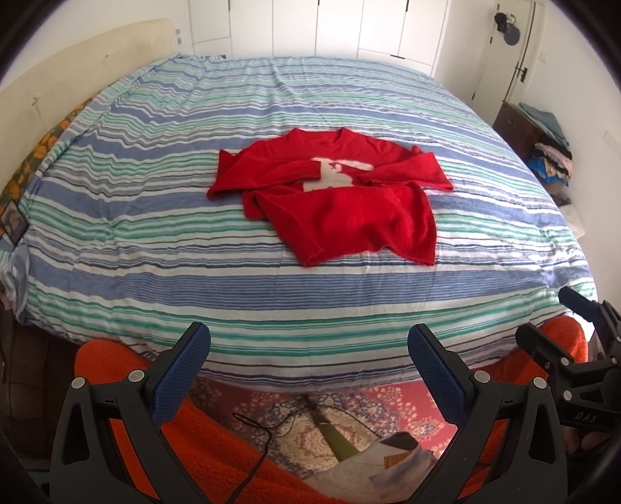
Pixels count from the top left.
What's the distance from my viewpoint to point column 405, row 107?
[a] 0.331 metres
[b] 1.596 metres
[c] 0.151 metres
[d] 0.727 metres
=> [d] 0.727 metres
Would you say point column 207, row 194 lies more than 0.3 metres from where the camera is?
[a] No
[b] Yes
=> [b] Yes
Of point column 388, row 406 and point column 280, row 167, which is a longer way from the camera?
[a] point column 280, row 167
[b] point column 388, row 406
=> [b] point column 388, row 406
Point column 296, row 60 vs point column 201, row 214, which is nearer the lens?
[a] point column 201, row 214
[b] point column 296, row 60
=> [a] point column 201, row 214
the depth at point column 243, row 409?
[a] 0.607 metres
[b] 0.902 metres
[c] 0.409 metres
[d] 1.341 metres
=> [a] 0.607 metres
